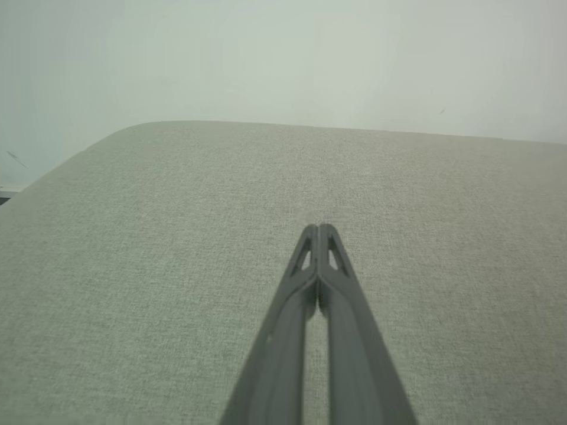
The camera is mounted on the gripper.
Operator: Would you say the surface at 185,256 is behind the surface at 104,140, depth-wise, from the camera's view?
Robot: No.
Operator: Would you say the surface at 111,165 is behind the surface at 199,95, depth-wise, from the camera's view?
Robot: No.
Operator: Would you say the surface at 550,239 is behind the surface at 499,23, depth-wise, from the camera's view?
Robot: No.
Operator: From where this photo was taken, how far away is the surface at 47,326? Tell me briefly.
Robot: Around 19.4 cm.
Operator: So how far is the surface at 550,239 from the surface at 47,326? Tell me briefly.
Robot: Approximately 39.4 cm.
Operator: how far between the surface at 111,165 and the surface at 185,256
Tell me briefly.
Robot: About 20.8 cm.
